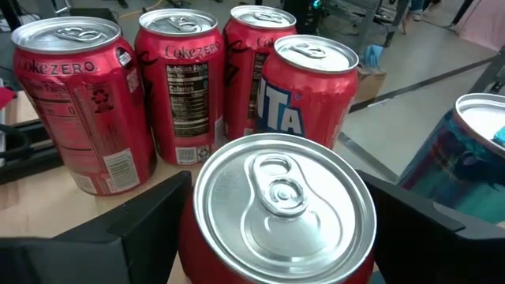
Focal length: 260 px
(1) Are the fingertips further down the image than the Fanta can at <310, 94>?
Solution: Yes
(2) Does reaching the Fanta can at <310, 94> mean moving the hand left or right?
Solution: Right
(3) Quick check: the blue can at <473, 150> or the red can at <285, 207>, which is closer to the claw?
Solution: The red can
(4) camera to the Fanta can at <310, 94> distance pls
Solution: 149 millimeters
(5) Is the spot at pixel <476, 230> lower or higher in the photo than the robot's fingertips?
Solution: Lower
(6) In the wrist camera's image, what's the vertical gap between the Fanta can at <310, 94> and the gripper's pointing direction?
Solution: Up by 28 millimeters
